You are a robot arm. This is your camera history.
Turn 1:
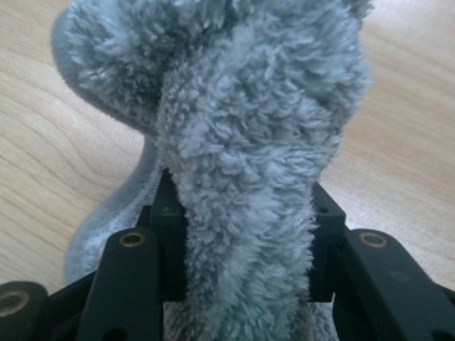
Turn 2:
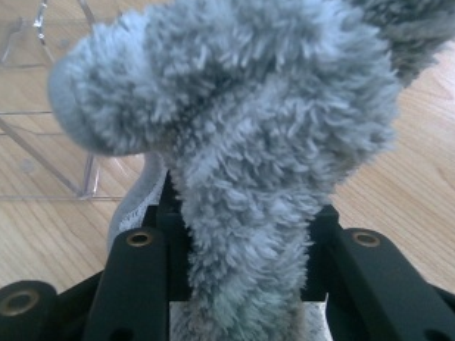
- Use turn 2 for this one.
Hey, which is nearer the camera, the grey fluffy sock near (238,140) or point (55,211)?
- It's the grey fluffy sock near (238,140).
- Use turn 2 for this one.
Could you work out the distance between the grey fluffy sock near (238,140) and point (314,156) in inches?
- Around 0.6 inches, point to point.
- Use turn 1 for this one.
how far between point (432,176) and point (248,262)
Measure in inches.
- Estimated: 4.7 inches.
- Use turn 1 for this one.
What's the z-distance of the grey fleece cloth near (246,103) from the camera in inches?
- The depth is 2.5 inches.
